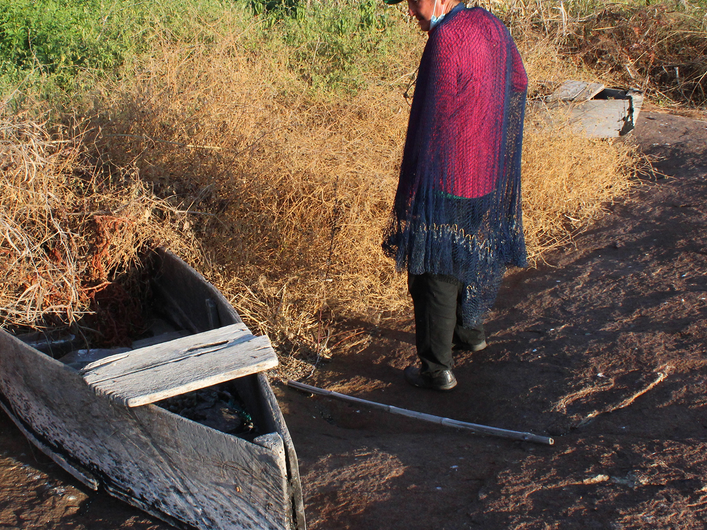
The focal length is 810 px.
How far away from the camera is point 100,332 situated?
3.76 meters

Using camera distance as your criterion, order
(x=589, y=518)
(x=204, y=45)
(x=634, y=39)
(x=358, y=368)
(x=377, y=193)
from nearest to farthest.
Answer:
(x=589, y=518), (x=358, y=368), (x=377, y=193), (x=204, y=45), (x=634, y=39)

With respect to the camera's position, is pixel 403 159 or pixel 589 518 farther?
pixel 403 159

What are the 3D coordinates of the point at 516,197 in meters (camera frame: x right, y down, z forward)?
(0.69, -0.29, 3.52)

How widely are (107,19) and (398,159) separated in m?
3.46

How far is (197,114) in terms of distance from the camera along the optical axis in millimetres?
4974

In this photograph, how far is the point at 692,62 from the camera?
8.26m

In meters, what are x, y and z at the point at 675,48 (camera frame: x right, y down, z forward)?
(3.28, -2.23, 8.49)

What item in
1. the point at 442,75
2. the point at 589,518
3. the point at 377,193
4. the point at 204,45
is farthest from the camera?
the point at 204,45

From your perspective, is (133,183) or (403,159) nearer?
(403,159)

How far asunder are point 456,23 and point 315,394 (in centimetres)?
174

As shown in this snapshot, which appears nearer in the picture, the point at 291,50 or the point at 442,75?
the point at 442,75

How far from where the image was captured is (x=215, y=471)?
2.47m

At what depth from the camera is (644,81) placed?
8.30 m

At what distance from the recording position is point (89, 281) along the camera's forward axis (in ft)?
12.5

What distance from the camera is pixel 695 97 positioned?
27.0 ft

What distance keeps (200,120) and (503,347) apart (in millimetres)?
2311

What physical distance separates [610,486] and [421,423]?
0.89 m

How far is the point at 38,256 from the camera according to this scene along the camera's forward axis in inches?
144

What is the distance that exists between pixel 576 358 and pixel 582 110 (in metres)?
3.19

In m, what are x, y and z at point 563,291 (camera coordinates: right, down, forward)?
(1.08, 0.13, 4.32)

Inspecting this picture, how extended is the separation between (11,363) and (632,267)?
314cm

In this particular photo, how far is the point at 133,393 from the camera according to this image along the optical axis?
2.58 m
